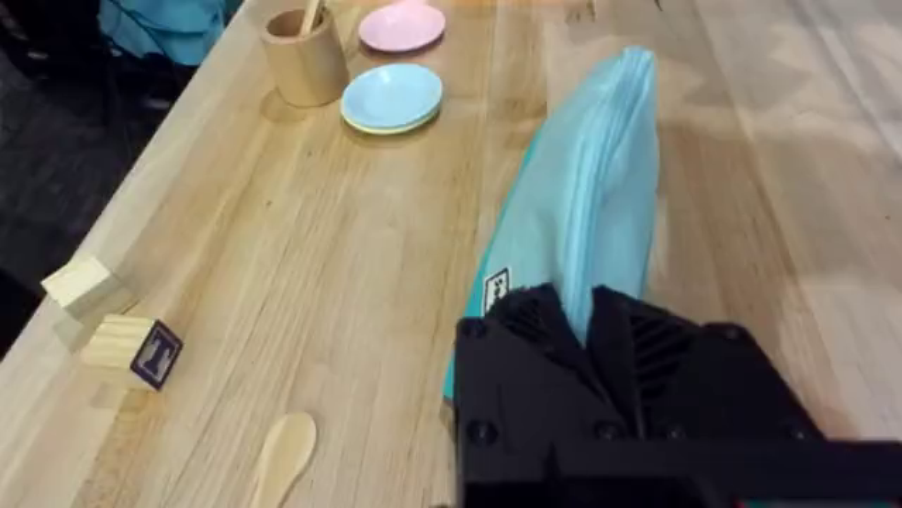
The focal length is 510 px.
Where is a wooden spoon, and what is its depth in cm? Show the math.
Location: (282, 452)
Edge pixels: (259, 453), (305, 469)
Size in pixels = sqrt((305 - 259)^2 + (469 - 453)^2) = 49 px
Physical size ≈ 2.4 cm
Depth = focal length * physical size / size in pixels = 510 * 2.4 / 49 = 25.0 cm
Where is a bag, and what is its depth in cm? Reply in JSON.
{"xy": [599, 198], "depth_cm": 22.1}
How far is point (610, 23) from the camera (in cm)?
46.3
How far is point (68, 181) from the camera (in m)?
1.72
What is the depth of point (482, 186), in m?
0.35
